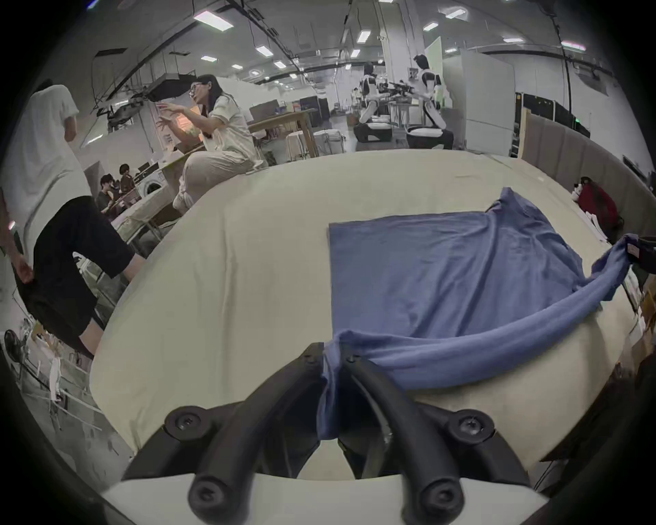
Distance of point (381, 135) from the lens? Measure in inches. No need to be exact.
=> 114 inches
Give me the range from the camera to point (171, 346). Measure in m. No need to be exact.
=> 0.26 metres
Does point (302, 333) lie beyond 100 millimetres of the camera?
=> Yes
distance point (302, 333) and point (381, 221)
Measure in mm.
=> 283 millimetres
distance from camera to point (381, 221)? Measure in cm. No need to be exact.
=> 41 centimetres
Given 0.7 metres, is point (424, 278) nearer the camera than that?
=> Yes
